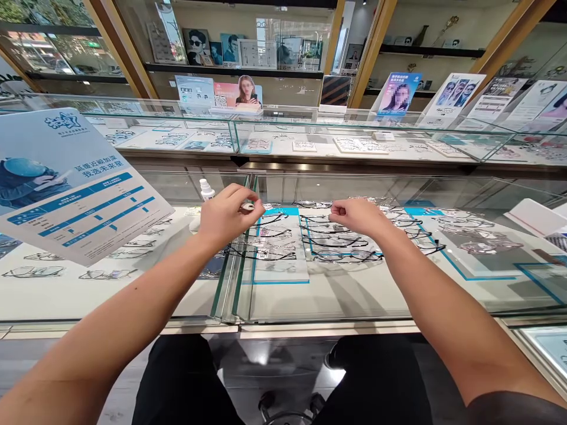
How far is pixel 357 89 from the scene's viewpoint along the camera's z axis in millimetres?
1719

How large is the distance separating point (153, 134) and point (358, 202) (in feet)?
5.758

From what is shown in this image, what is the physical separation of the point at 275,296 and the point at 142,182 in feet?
1.608

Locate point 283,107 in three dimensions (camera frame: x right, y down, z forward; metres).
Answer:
(-0.001, -1.330, 1.746)

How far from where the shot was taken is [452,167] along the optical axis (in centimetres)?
147.5

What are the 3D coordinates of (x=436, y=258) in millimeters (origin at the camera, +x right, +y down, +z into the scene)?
(535, 212, 636)

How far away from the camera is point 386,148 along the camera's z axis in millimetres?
1369

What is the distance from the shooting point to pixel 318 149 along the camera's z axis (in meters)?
1.304

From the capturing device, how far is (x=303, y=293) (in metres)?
0.514

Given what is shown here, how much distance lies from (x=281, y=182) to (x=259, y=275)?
1.192 meters

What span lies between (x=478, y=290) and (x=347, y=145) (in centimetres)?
128.3

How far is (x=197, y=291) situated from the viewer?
1.651 ft

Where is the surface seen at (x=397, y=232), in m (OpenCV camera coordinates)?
(0.194, 0.044, 0.310)

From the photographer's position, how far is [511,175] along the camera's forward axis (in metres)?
1.629

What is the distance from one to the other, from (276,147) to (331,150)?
0.397 meters

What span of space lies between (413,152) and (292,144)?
3.016 feet

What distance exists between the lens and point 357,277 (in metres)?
0.562

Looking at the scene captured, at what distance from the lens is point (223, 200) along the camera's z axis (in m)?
0.280
